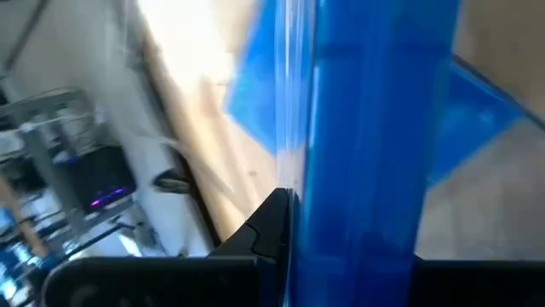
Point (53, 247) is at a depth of 241.3 cm.
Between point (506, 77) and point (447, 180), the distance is 7.6 cm.
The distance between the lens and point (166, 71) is 34.0 cm.
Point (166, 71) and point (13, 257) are 285.2 cm apart.
